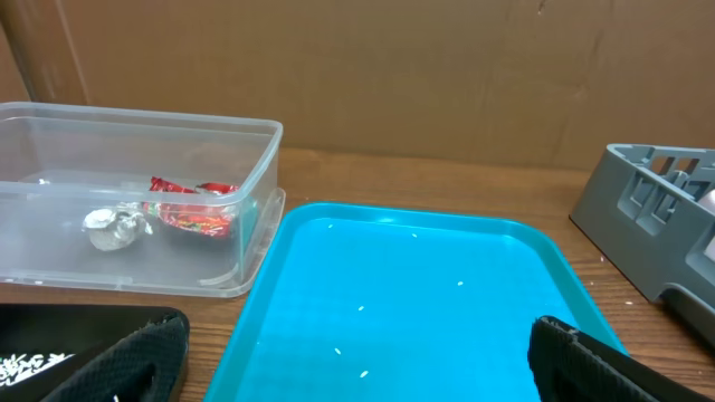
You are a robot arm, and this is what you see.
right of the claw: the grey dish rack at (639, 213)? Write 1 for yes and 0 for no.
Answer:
1
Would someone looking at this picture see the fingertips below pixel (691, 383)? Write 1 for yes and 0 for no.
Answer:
0.
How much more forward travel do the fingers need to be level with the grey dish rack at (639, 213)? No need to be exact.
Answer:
The remaining forward travel before the fingers are even with the grey dish rack at (639, 213) is 27 centimeters.
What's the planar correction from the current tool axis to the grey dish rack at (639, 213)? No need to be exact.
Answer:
In the end effector's frame, pointing the fingers straight at the grey dish rack at (639, 213) calls for a shift of 30 centimeters to the right and 11 centimeters down.
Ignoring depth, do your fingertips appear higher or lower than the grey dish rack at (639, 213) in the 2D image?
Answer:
In the 2D image, the fingertips appear lower than the grey dish rack at (639, 213).
